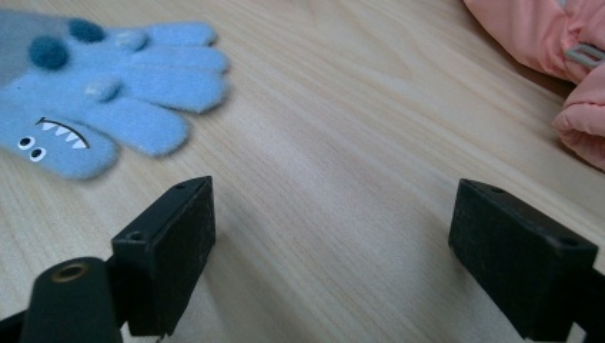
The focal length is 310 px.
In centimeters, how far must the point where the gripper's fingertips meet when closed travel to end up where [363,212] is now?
1.5

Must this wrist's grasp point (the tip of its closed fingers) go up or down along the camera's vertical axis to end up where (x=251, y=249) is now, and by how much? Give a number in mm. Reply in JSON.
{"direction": "down", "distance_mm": 19}

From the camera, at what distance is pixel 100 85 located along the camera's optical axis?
12.5 cm

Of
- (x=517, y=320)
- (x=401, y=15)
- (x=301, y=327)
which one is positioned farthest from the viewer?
(x=401, y=15)

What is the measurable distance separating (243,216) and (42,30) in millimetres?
122

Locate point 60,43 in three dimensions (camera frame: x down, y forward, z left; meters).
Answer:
(-0.054, 0.129, 0.101)

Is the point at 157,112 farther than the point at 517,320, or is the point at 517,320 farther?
the point at 157,112

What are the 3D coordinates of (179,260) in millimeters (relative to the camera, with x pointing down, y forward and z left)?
(20, 68, 27)

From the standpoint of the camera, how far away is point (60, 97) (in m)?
0.123

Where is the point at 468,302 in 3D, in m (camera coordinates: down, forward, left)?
(0.039, 0.093, -0.050)

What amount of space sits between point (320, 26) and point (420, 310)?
0.442 ft

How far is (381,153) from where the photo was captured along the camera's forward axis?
120 mm

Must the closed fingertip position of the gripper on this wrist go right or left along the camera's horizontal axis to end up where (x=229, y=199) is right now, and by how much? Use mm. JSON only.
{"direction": "left", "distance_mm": 35}

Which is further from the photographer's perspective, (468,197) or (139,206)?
(139,206)

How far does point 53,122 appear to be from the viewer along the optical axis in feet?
0.389

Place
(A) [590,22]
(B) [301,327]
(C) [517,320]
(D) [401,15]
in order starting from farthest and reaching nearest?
(D) [401,15] → (A) [590,22] → (B) [301,327] → (C) [517,320]

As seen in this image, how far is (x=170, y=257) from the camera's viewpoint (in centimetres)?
6.4

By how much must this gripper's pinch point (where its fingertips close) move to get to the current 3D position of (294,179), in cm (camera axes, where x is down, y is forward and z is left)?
(-0.4, 0.2, 1.2)

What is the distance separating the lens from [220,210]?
0.354 ft

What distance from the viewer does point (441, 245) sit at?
0.334 ft

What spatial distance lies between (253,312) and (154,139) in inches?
2.89

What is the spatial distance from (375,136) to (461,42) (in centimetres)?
7.5

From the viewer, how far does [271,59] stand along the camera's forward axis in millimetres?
145

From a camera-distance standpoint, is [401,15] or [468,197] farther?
[401,15]

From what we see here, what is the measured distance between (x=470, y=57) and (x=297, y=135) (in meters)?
0.093

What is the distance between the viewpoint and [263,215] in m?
0.107

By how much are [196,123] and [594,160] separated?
0.500 ft
